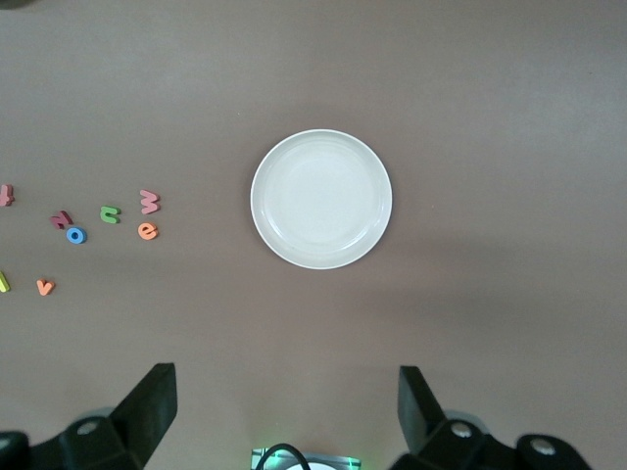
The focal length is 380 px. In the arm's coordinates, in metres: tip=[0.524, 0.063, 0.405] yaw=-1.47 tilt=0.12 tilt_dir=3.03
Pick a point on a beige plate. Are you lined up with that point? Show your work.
Beige plate: at (321, 200)
Going straight down, the gripper lands at: (312, 213)
Offset right in the image ≈ 0.013 m
Offset up in the image ≈ 0.021 m
Image right, in the arm's axes = (cos(yaw), sin(yaw)) = (cos(-1.47), sin(-1.47)) = (0.101, -0.995)
Image up, in the arm's axes = (-sin(yaw), cos(yaw)) = (0.995, 0.101)
Move = offset right * image right + offset up * image up = 0.013 * (0.101, -0.995) + 0.021 * (0.995, 0.101) = (0.022, -0.011) m
New position = tip + move = (0.524, 0.063) + (0.022, -0.011) = (0.546, 0.052) m
Length of the move = sqrt(0.022^2 + (-0.011)^2) = 0.025 m
Lined up (within 0.02 m)? 0.025 >= 0.02, so no
